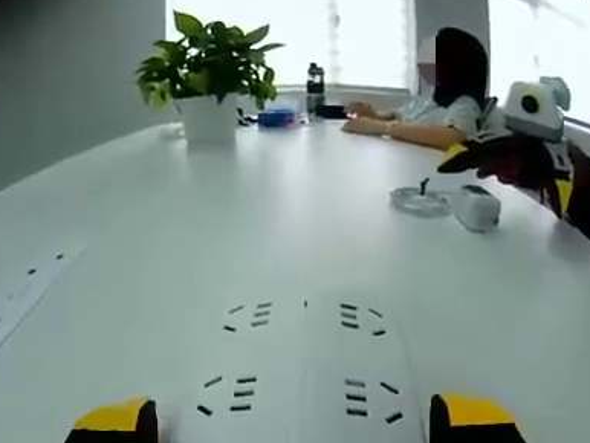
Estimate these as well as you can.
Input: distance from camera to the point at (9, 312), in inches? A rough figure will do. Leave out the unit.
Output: 7
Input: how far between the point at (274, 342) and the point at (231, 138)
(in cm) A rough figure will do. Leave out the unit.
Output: 78
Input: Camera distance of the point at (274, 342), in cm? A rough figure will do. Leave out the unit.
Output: 12
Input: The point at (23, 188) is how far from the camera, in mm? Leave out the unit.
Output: 557
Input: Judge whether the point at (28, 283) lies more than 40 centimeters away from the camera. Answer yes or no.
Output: No.
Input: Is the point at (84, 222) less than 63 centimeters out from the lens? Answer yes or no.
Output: Yes.
